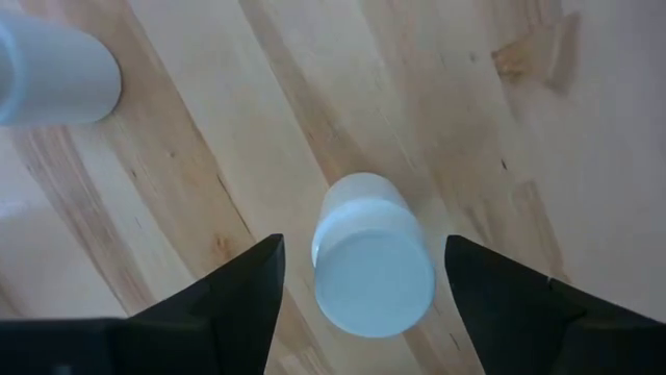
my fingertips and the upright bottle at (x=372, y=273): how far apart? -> approx. 1.2 centimeters
